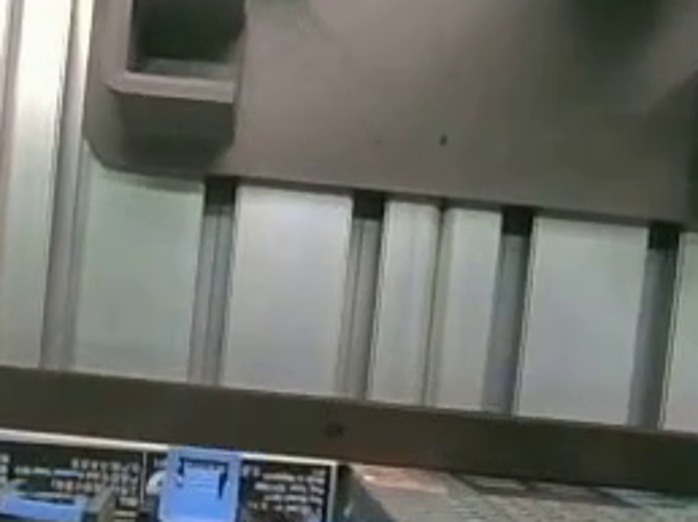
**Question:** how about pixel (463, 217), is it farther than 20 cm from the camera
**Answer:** Yes

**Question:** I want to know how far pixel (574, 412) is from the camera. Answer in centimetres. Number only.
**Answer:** 29.6

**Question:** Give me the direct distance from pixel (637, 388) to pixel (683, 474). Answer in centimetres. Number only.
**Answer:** 2.9

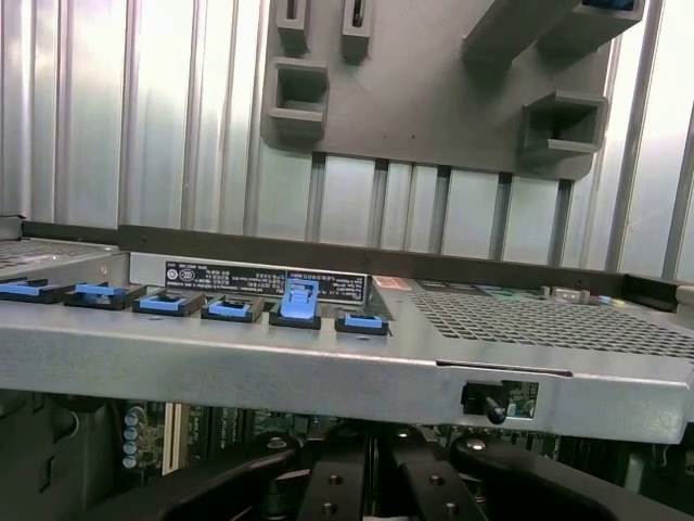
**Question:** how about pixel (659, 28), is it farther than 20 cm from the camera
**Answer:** Yes

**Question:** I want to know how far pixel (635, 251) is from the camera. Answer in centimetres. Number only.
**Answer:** 28.4

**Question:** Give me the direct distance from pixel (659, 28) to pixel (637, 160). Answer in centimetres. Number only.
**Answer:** 8.2

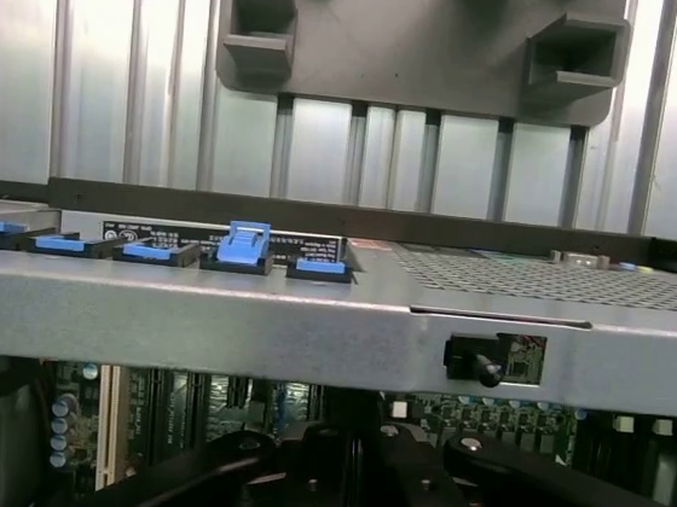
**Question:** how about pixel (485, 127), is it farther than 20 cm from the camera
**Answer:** Yes

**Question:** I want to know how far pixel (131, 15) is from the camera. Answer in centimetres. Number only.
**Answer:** 24.6

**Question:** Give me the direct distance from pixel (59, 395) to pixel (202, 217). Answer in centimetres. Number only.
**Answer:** 12.1

